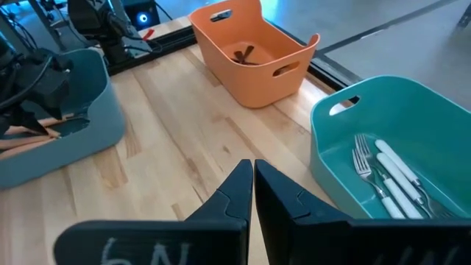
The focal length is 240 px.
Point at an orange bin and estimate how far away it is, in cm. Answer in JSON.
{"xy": [257, 59], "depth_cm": 61.4}
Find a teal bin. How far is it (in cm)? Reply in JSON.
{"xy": [402, 115], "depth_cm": 37.6}
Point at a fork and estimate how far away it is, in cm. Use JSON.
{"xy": [362, 166], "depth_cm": 38.7}
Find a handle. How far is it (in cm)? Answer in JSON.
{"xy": [391, 186], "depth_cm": 35.8}
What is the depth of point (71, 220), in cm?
36.7
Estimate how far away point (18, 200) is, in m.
0.394
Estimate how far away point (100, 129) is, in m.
0.402
